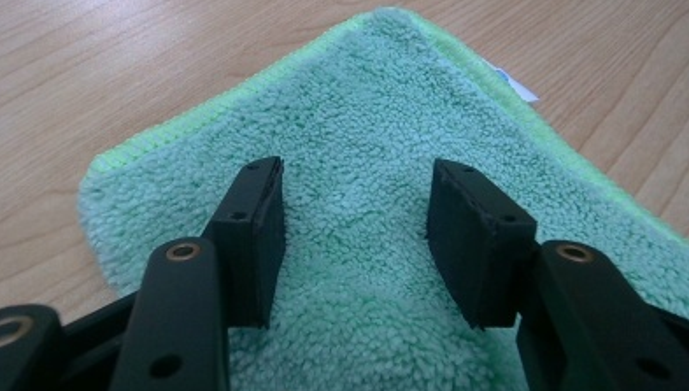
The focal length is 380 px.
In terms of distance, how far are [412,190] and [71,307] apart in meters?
0.096

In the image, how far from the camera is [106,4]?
13.9cm

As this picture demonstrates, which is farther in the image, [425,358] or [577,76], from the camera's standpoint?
[577,76]

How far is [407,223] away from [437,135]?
0.030 m

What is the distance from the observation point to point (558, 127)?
0.134 metres

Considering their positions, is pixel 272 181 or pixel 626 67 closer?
pixel 272 181

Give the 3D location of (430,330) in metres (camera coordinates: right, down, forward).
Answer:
(0.020, 0.032, 0.090)

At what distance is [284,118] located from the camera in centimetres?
11.3

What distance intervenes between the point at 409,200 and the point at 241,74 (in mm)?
74

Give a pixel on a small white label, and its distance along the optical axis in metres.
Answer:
(512,83), 0.139 metres

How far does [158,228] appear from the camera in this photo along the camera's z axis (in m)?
0.095

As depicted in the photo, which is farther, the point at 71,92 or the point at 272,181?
the point at 71,92

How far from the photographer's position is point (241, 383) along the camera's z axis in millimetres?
80

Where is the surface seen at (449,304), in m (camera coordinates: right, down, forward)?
(0.026, 0.027, 0.093)

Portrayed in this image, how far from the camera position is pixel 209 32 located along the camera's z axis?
0.137 meters

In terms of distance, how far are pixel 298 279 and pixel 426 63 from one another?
0.273 ft

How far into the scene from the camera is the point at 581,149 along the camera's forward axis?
130 mm

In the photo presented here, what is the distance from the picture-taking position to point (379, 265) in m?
0.097
